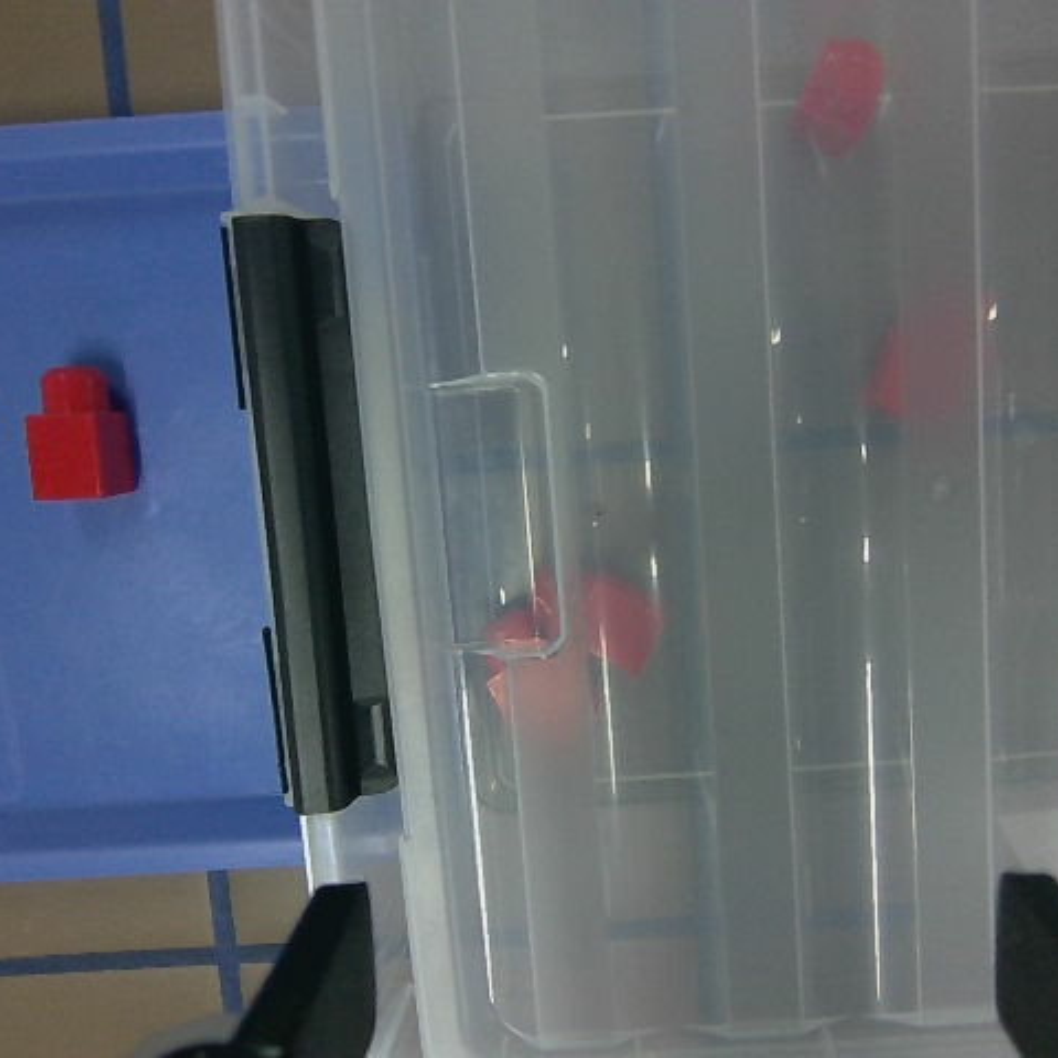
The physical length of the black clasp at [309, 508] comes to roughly 0.165 metres.
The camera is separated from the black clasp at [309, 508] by 0.284 metres.
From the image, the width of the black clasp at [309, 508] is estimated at 0.029 metres.
